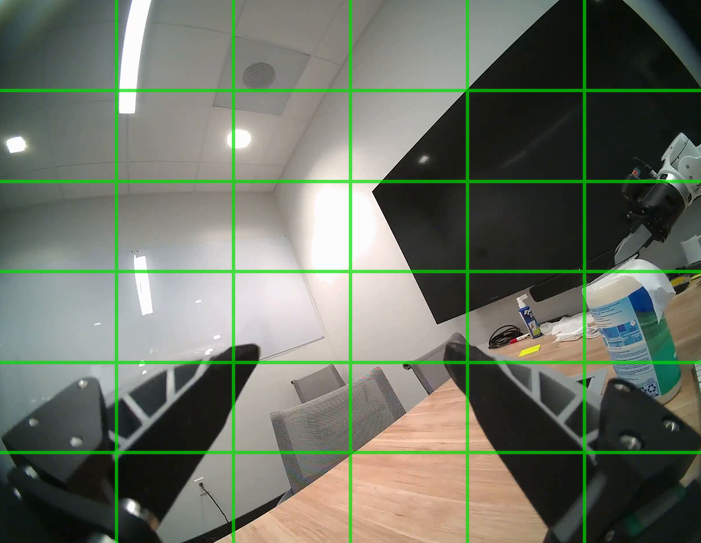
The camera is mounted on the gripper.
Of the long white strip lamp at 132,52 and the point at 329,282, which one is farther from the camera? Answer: point at 329,282
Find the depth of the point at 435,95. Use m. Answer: 1.50
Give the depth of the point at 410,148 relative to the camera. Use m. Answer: 1.69
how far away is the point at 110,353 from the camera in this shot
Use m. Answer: 1.83
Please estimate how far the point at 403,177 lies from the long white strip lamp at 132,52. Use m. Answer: 1.78
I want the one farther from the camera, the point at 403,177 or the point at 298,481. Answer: point at 403,177
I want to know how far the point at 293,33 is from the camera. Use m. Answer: 1.69
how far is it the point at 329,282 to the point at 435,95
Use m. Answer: 1.73
